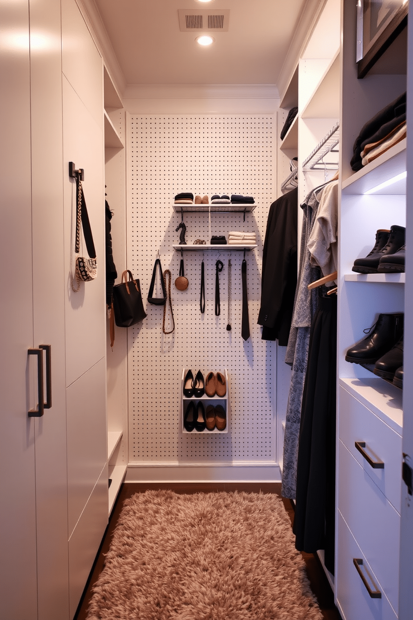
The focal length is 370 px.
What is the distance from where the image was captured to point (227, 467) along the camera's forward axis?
288 cm

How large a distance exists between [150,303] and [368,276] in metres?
1.83

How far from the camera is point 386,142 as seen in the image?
1210mm

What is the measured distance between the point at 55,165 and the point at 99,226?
0.67 meters

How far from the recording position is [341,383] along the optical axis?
151 centimetres

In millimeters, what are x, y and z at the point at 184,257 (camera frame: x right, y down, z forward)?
(-169, -408, 2873)

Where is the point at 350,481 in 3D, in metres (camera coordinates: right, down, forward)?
(0.54, 0.65, 1.41)

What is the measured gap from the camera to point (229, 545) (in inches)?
82.7

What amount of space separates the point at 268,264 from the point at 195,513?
172cm

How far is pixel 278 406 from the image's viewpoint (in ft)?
9.48

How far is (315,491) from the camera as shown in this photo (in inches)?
65.4

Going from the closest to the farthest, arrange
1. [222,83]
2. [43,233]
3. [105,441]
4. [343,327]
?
[43,233] → [343,327] → [105,441] → [222,83]

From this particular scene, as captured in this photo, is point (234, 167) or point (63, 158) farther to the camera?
point (234, 167)

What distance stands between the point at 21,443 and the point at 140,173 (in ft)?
7.37

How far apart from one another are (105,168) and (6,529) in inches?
98.1

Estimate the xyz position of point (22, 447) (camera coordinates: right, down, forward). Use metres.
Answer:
(-0.55, 0.41, 1.11)

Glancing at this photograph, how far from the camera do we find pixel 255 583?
1.82 meters

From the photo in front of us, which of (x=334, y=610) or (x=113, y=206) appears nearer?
(x=334, y=610)

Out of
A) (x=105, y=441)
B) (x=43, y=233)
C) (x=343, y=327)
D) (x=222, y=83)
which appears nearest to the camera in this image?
(x=43, y=233)

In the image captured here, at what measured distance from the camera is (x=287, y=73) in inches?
98.8

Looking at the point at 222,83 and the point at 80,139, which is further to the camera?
the point at 222,83

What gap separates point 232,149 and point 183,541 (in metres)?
2.67

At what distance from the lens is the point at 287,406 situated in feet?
6.77
